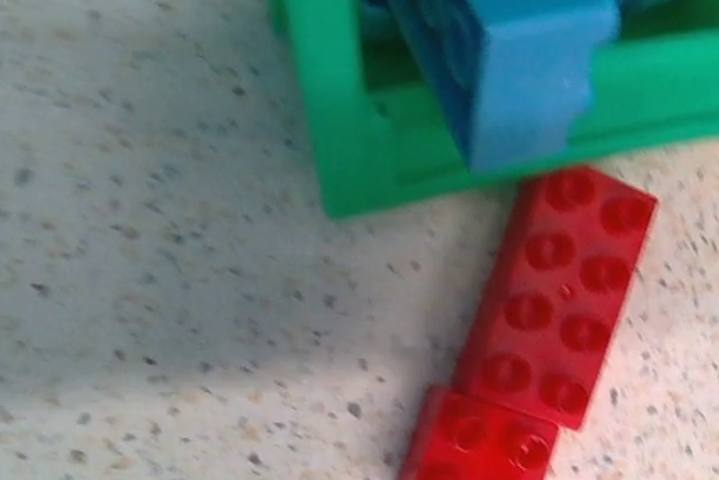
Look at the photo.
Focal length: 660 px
* **the red lego located at <547, 315> tip-to-tip length:** 6.2 centimetres
* **estimated width of the red lego located at <547, 315>:** 3.3 centimetres
